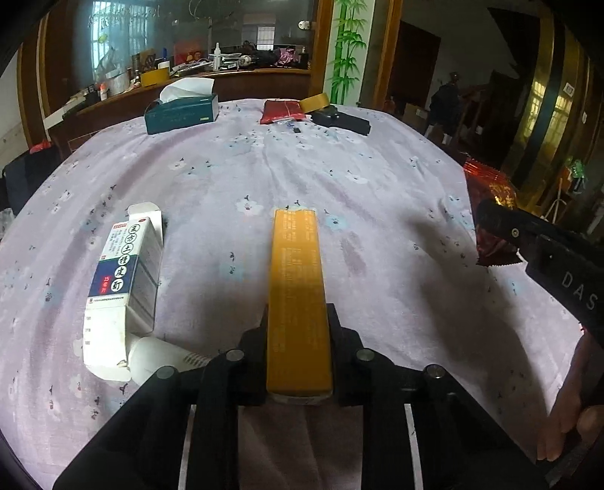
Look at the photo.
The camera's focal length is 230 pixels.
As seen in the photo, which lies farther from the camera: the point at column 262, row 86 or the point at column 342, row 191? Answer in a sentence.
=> The point at column 262, row 86 lies farther out.
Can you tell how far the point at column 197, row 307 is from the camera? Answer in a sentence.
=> I'd estimate 137mm.
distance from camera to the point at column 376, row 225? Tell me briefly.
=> 206mm from the camera.
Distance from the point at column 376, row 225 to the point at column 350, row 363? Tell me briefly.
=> Just about 155mm.
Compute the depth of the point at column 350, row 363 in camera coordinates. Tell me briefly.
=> Approximately 75mm.
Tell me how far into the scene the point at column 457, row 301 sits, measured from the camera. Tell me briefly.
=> Somewhere near 152mm.
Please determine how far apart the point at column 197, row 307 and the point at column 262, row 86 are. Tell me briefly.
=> Looks like 767mm.
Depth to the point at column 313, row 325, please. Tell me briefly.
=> 88mm.
